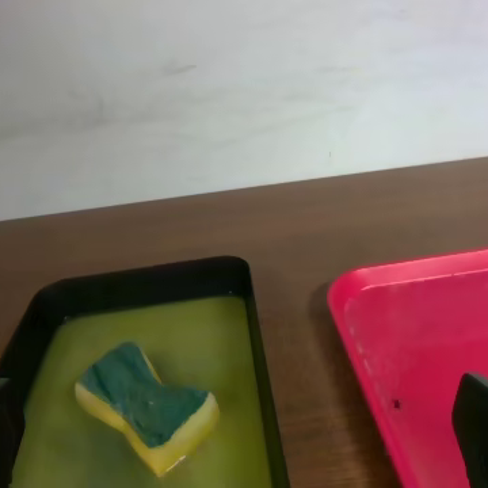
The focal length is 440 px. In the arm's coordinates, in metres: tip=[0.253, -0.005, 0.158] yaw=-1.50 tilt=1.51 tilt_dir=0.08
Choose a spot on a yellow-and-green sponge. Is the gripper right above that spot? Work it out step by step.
Yellow-and-green sponge: at (166, 415)
Going straight down, the gripper lands: below the picture
Offset right in the picture ≈ -0.061 m
Offset up in the picture ≈ 0.114 m
Picture right, in the arm's axes = (cos(yaw), sin(yaw)) = (cos(-1.50), sin(-1.50)) = (0.071, -0.997)
Picture up, in the arm's axes = (-sin(yaw), cos(yaw)) = (0.997, 0.071)
Move = offset right × picture right + offset up × picture up = -0.061 × (0.071, -0.997) + 0.114 × (0.997, 0.071) = (0.109, 0.069) m
Target = tip + move = (0.253, -0.005) + (0.109, 0.069) = (0.362, 0.064) m
Distance to move = √(0.109² + 0.069²) = 0.129 m
Lined up (within 0.02 m)? 0.129 ≥ 0.02, so no
